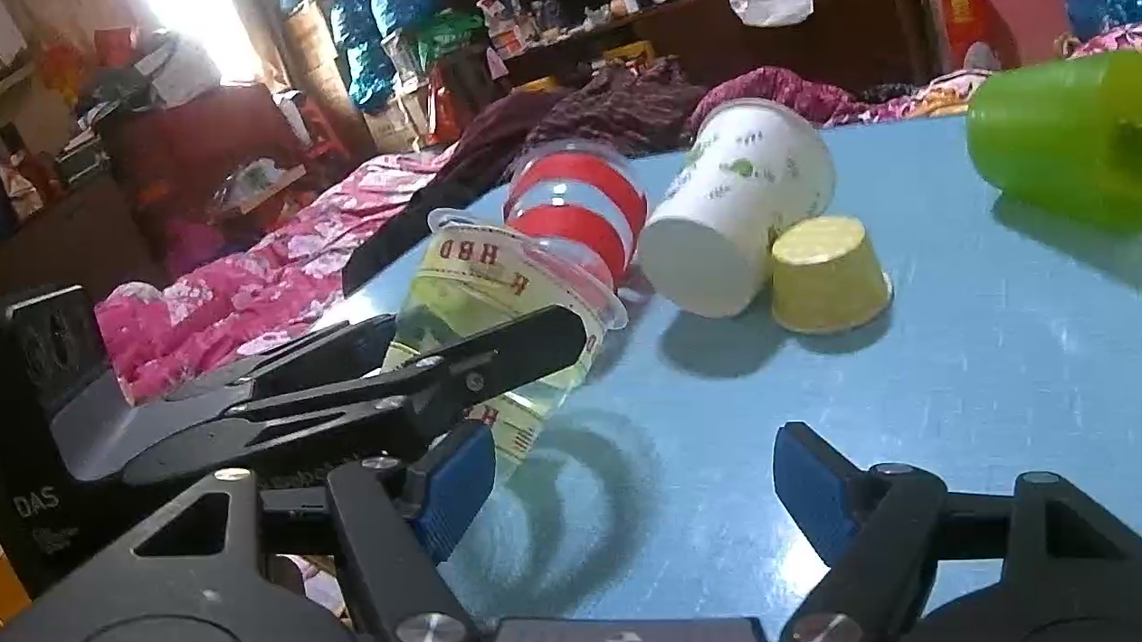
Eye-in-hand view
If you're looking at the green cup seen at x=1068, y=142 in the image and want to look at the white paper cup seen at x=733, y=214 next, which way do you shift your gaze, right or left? left
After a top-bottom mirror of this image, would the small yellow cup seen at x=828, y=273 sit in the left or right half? right
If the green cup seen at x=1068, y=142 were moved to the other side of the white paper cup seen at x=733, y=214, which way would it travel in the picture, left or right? left
